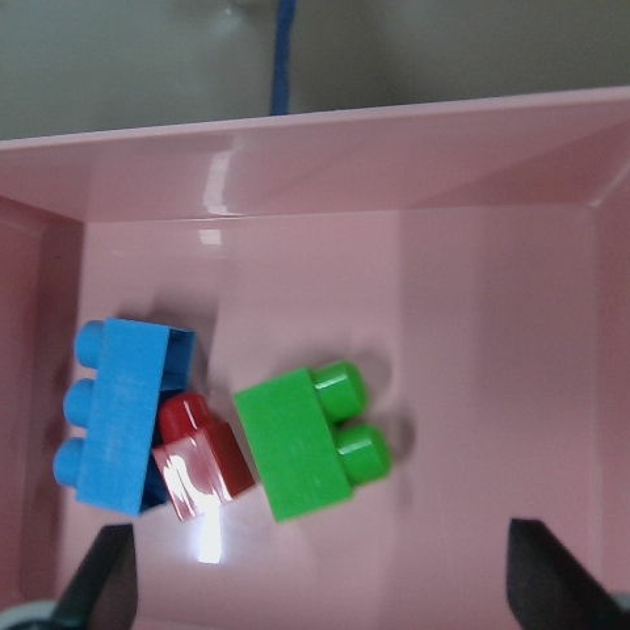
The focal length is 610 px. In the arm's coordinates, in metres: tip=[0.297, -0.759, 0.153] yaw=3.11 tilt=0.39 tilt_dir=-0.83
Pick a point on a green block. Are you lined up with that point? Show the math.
Green block: pixel (313, 462)
Spot straight below the gripper: (377, 483)
Gap right in the image ≈ -0.027 m
Gap up in the image ≈ 0.010 m
Image right, in the arm's axes = (cos(yaw), sin(yaw)) = (cos(3.11), sin(3.11)) = (-1.000, 0.032)
Image up, in the arm's axes = (-sin(yaw), cos(yaw)) = (-0.032, -1.000)
Move = gap right × image right + gap up × image up = -0.027 × (-1.000, 0.032) + 0.010 × (-0.032, -1.000) = (0.027, -0.011) m
Target = tip + move = (0.297, -0.759) + (0.027, -0.011) = (0.324, -0.770) m
Distance to move = √(0.027² + (-0.011)²) = 0.029 m
Lined up (within 0.02 m)? 0.029 ≥ 0.02, so no
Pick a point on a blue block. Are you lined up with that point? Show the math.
Blue block: pixel (141, 360)
Spot straight below the gripper: (377, 483)
Gap right in the image ≈ -0.113 m
Gap up in the image ≈ 0.060 m
Image right, in the arm's axes = (cos(yaw), sin(yaw)) = (cos(3.11), sin(3.11)) = (-1.000, 0.032)
Image up, in the arm's axes = (-sin(yaw), cos(yaw)) = (-0.032, -1.000)
Move = gap right × image right + gap up × image up = -0.113 × (-1.000, 0.032) + 0.060 × (-0.032, -1.000) = (0.111, -0.064) m
Target = tip + move = (0.297, -0.759) + (0.111, -0.064) = (0.408, -0.823) m
Distance to move = √(0.111² + (-0.064)²) = 0.128 m
Lined up (within 0.02 m)? 0.128 ≥ 0.02, so no
